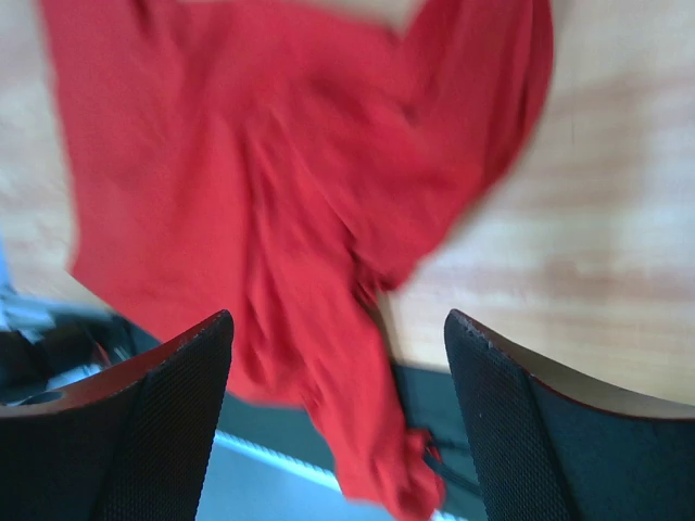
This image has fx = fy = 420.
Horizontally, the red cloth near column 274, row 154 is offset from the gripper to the left.
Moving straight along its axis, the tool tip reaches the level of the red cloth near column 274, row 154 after 18 cm.
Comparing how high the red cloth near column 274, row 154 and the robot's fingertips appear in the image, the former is higher.
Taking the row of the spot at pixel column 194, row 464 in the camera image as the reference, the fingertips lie above it.
